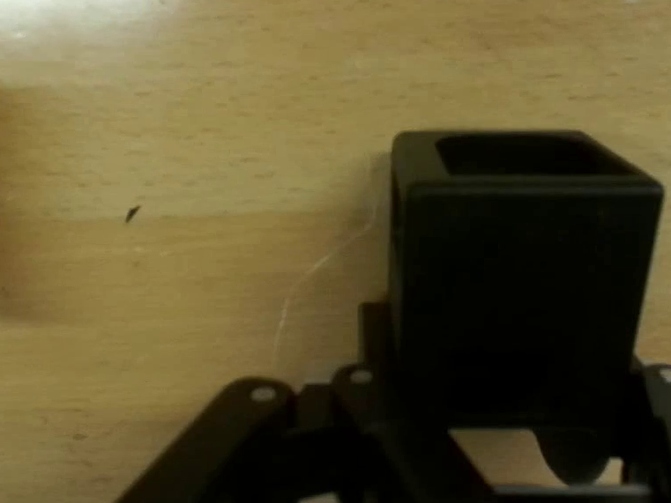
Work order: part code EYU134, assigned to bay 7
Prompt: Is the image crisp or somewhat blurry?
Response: Somewhat blurry

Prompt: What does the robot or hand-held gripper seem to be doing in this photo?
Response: It seems to be gripping or about to grip a dark, box-shaped object.

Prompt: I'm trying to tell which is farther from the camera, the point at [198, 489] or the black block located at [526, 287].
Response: the black block located at [526, 287]

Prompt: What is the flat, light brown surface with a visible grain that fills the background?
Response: A wooden or wood-look surface

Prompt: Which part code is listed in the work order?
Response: EYU134

